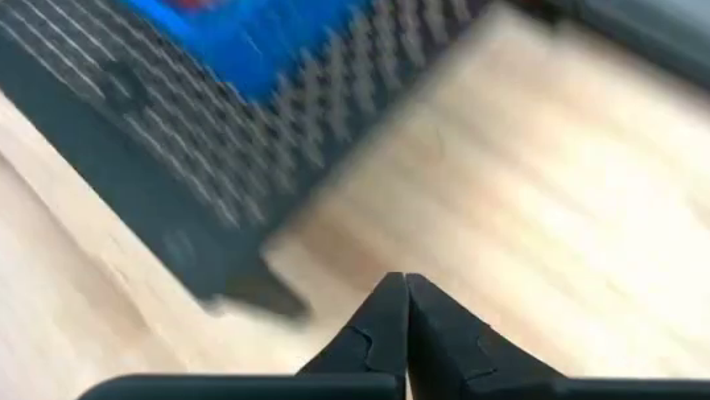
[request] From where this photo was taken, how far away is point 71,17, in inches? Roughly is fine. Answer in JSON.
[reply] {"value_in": 9}
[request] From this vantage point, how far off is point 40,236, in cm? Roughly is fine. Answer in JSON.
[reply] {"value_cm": 34}
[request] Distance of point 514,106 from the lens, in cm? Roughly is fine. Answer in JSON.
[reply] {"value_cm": 33}
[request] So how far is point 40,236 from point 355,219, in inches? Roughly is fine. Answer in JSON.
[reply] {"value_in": 10}
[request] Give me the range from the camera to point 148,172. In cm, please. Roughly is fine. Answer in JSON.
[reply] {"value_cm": 18}
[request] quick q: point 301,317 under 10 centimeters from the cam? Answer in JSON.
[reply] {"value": false}
